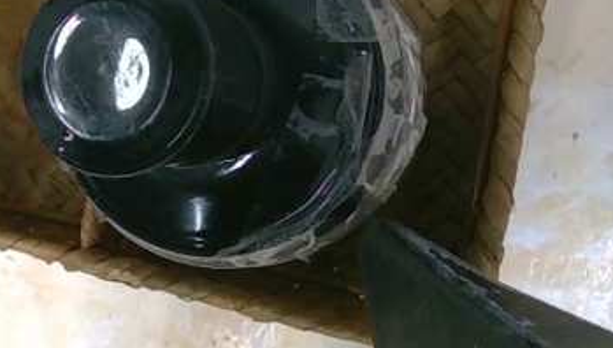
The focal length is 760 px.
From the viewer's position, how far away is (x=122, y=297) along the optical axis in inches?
9.30

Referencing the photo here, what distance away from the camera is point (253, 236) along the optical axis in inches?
4.57

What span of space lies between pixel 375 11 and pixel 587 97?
0.120 meters

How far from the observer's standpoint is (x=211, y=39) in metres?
0.086

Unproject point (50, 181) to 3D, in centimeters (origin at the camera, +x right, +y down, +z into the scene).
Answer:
(-8.3, 0.3, 23.6)

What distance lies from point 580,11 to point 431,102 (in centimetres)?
4.5

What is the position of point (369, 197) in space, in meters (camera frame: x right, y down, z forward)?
(0.009, 0.004, 0.124)

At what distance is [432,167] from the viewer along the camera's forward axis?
8.71 inches

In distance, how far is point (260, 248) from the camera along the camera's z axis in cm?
11.7

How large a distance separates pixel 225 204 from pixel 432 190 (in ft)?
0.383

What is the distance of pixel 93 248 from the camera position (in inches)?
6.77

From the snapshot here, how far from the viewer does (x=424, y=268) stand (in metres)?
0.123

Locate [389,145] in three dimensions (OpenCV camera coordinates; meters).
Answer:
(0.012, -0.005, 0.119)

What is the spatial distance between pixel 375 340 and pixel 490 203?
0.035m

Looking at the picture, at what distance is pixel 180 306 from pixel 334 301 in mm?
68

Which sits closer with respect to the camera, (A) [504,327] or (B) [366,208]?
(A) [504,327]

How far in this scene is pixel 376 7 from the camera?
11.5 centimetres

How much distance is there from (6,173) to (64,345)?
0.059 meters

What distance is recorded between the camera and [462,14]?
218mm
